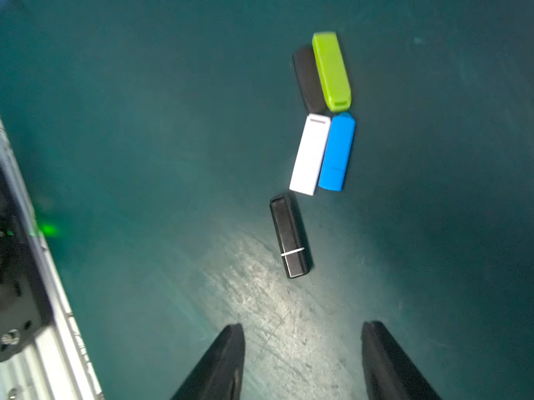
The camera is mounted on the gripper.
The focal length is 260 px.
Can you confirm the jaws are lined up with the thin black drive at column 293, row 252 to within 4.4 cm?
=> Yes
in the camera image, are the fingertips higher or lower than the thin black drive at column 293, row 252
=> Lower
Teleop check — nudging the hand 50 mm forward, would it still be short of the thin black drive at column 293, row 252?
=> Yes
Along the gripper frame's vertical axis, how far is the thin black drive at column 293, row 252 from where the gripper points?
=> 3.0 cm down
